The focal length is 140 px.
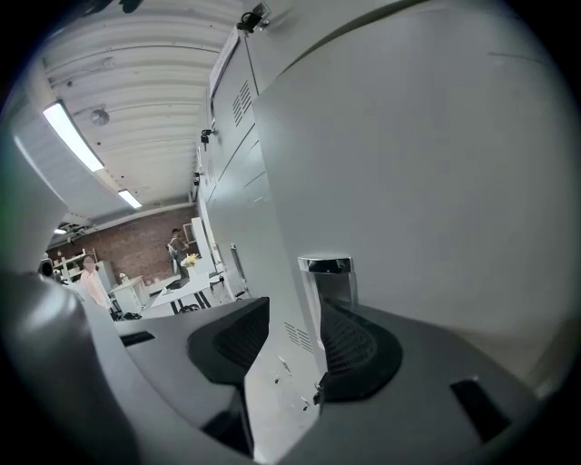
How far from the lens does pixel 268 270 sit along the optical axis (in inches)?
9.35

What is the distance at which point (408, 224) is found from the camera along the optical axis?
0.231ft

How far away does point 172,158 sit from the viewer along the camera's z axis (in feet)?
6.50

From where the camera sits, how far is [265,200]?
7.45 inches

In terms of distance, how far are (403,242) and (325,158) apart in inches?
3.42

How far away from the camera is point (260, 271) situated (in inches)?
10.43

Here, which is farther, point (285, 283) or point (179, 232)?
point (179, 232)

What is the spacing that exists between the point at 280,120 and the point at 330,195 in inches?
4.25

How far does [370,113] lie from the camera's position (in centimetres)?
6.7

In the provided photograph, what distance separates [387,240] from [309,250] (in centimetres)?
7.7

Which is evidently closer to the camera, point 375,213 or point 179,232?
point 375,213

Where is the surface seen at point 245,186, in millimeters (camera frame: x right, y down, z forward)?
(-81, -79, 225)

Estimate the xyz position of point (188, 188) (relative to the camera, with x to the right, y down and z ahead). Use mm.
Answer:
(-3299, -1375, 3640)

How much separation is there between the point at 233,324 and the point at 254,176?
192 millimetres

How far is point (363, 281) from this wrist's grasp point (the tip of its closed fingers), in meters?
0.07

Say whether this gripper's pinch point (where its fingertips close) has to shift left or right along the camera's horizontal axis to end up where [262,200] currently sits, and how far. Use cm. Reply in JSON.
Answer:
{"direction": "left", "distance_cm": 3.6}

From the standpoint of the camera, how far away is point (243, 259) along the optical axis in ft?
1.05

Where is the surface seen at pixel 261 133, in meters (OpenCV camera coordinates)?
(-0.041, -0.131, 0.158)

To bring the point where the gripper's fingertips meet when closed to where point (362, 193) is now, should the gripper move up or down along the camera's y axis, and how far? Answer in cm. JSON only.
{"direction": "up", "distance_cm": 8.0}

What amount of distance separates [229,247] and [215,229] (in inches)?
6.65

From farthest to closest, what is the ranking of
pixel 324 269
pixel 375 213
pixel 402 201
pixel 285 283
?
pixel 285 283 → pixel 324 269 → pixel 375 213 → pixel 402 201

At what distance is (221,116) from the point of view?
254 mm

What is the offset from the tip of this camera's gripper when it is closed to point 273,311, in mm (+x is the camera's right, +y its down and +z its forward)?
(-34, 120, 168)

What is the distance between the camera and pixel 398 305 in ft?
0.31

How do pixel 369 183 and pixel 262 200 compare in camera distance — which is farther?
pixel 262 200

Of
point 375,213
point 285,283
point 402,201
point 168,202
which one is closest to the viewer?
point 402,201
